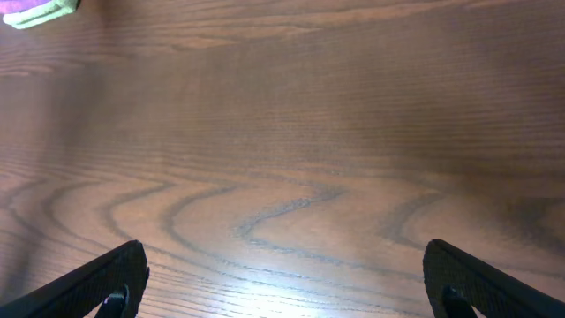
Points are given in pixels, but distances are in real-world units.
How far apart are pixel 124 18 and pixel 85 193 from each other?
26.8 cm

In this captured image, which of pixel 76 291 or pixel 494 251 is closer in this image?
pixel 76 291

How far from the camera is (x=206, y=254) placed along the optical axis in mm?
293

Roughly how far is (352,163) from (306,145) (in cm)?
4.9

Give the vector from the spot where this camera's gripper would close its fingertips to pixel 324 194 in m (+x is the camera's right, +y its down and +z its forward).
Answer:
(0.042, 0.000, 0.174)

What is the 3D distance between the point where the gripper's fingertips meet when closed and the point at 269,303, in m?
0.19

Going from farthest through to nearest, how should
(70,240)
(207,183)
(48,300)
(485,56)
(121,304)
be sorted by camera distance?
(70,240) > (207,183) > (485,56) > (121,304) > (48,300)

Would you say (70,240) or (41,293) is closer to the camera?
(41,293)

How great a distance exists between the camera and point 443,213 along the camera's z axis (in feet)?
0.76

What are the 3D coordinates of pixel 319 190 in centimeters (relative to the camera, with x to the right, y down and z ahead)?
(3.7, 3.1, 27.1)

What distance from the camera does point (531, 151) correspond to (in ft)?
0.73

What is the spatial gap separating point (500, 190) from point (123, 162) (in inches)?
15.68

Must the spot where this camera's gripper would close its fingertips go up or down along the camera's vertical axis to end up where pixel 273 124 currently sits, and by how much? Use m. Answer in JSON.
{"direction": "up", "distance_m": 0.070}

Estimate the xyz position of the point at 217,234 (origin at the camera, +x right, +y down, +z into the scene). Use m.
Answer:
(-0.064, 0.079, 0.294)

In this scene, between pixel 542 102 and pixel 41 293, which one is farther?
pixel 542 102

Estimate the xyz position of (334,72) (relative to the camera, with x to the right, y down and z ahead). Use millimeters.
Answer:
(56, -88, 297)

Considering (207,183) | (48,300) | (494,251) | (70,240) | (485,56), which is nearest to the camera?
(48,300)

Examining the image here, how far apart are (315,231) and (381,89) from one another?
150 mm

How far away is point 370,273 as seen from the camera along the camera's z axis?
9.42 inches

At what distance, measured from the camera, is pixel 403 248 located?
236 millimetres

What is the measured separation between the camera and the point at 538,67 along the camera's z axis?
23.6 cm

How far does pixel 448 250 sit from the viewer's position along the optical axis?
0.08 metres

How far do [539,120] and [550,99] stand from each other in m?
0.02

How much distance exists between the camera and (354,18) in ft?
1.00

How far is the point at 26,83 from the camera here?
18.85 inches

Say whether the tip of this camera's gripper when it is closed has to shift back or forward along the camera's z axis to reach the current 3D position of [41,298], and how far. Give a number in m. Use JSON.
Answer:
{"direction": "back", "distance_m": 0.034}

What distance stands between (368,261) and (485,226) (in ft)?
0.31
